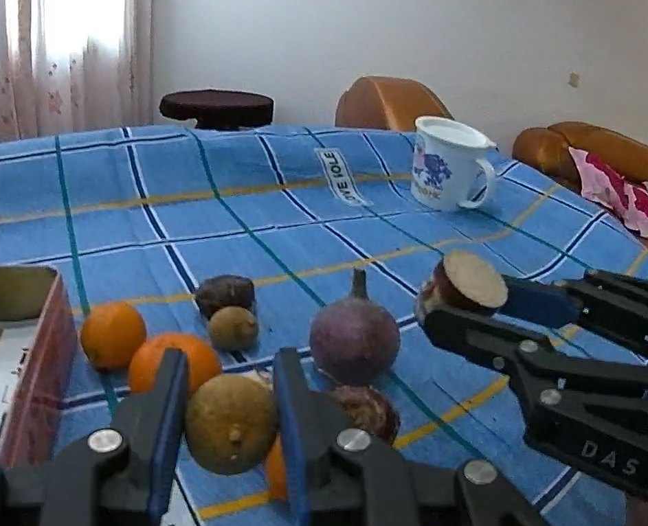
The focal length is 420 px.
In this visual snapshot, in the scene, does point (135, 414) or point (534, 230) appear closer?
point (135, 414)

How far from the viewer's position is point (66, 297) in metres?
0.205

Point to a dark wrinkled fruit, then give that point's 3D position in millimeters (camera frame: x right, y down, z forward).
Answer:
(225, 294), at (-61, 20, 257)

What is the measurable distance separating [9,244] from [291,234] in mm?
259

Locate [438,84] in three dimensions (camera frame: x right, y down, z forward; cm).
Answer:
(77.7, -111.7, 246.1)

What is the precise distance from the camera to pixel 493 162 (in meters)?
0.575

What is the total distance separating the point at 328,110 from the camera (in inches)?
98.70

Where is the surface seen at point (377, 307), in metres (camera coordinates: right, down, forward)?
(0.030, 0.025, 0.233)

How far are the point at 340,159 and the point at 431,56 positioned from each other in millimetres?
2302

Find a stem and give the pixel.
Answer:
[359, 285]

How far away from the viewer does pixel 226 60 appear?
7.615 ft

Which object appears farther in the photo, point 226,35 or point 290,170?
point 226,35

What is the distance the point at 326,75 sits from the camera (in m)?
2.409

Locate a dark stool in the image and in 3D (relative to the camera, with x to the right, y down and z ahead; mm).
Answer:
(218, 108), at (-506, -780, 1967)

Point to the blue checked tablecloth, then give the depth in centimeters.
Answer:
(311, 232), 39.7 centimeters

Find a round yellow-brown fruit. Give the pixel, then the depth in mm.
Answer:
(232, 424), 98 mm

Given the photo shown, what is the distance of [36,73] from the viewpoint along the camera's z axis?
119.4cm

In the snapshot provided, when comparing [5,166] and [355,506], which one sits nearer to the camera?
[355,506]

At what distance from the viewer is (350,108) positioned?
6.189ft

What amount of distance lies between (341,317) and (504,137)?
9.409 feet

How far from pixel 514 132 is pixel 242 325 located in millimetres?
2923

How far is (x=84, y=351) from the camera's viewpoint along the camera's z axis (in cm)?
19.7

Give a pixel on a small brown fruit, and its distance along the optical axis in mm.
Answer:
[233,328], 237 mm
